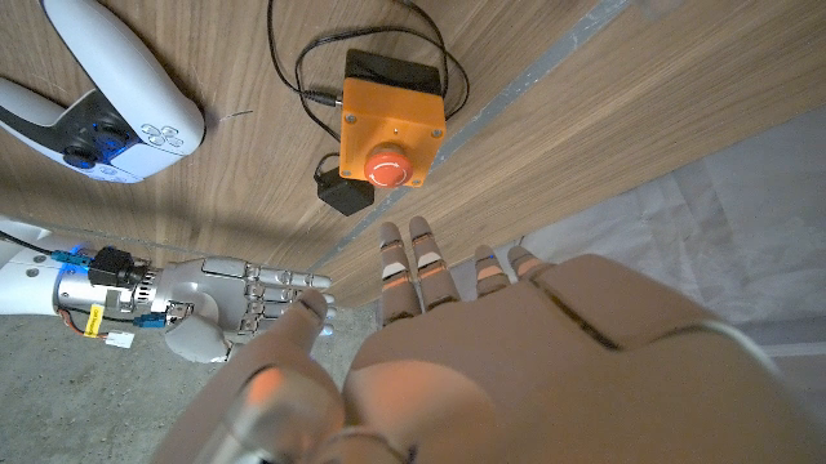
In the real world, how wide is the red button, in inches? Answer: Roughly 1.5 in.
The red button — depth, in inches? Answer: Roughly 9.0 in.
